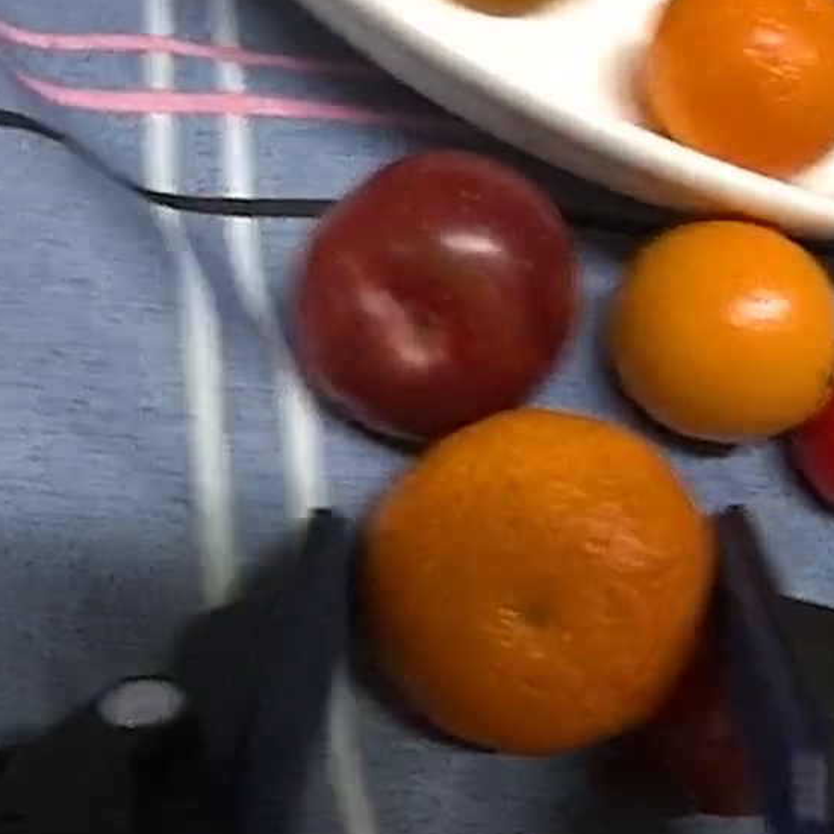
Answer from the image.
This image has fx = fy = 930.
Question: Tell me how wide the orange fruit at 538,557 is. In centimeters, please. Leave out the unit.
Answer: 4.2

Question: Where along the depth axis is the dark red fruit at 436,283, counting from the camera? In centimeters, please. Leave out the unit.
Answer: 11.8

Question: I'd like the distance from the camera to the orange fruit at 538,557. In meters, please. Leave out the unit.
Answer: 0.101

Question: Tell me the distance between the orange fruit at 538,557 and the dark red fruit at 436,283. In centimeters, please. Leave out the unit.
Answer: 3.7

